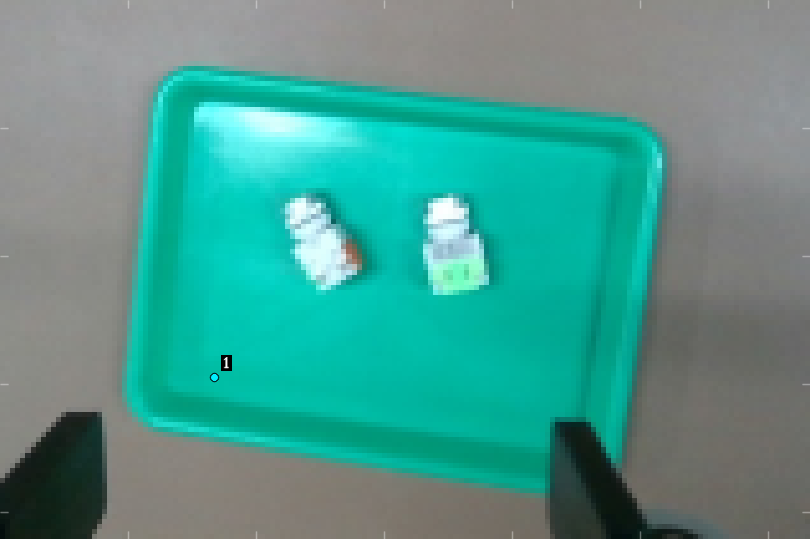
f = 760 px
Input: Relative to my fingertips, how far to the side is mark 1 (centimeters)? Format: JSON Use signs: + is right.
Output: {"right_cm": -10.6}
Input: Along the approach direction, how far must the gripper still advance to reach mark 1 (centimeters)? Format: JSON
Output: {"estimate_cm": 37.0}
